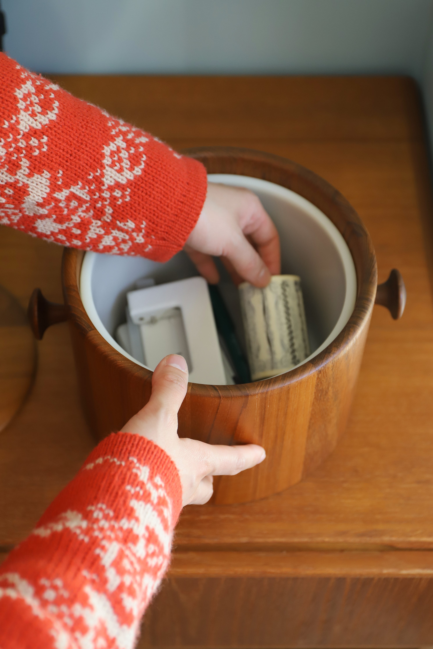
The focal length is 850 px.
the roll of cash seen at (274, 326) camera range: 0.647 meters
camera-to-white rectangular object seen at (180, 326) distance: 0.669 meters
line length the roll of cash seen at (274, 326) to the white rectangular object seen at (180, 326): 0.076 meters
